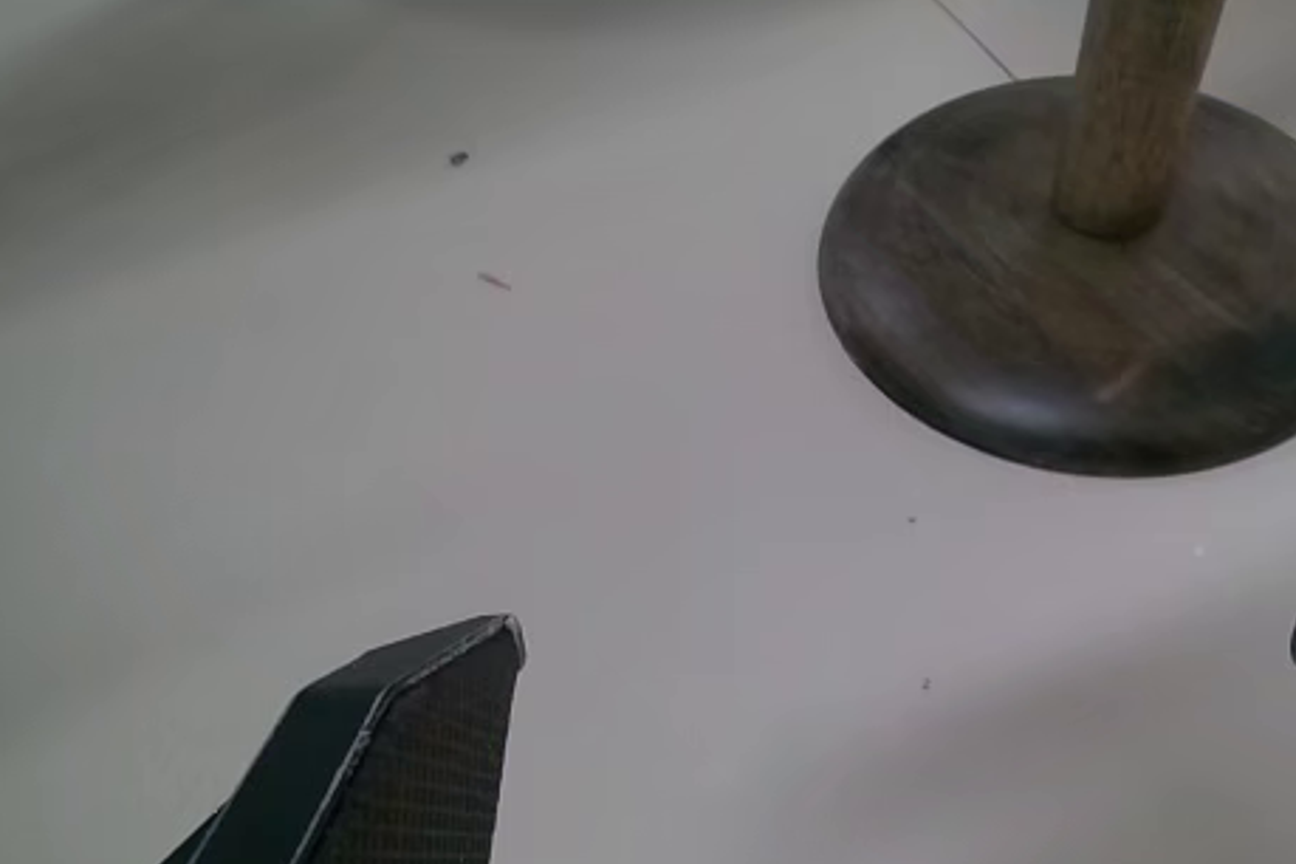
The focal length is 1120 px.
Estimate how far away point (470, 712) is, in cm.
8.8
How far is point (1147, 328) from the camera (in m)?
0.24
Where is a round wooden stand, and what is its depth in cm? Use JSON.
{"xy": [1094, 275], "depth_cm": 24.4}
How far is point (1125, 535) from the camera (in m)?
0.22
